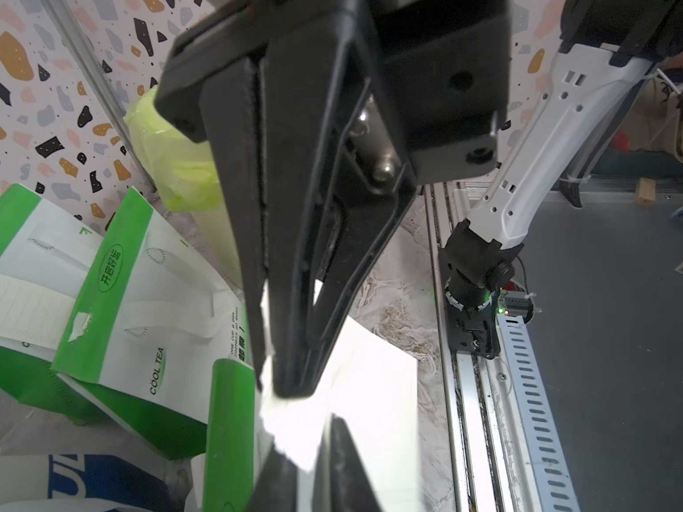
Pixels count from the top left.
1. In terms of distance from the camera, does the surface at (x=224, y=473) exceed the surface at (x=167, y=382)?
no
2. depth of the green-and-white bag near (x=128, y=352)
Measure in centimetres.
23.3 centimetres
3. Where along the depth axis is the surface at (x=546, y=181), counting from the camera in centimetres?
35.8 centimetres
